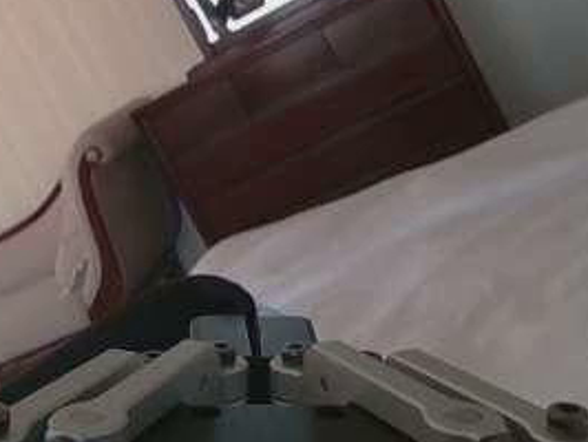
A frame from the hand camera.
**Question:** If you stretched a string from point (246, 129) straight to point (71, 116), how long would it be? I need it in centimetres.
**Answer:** approx. 98.1 centimetres

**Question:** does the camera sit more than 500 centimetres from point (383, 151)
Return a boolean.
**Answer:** false

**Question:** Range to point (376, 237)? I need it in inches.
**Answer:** approx. 48.4 inches

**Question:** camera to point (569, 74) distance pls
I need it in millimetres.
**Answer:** approx. 3286 millimetres

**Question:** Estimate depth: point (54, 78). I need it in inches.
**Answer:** approx. 140.2 inches

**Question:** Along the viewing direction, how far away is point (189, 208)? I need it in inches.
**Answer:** approx. 124.5 inches

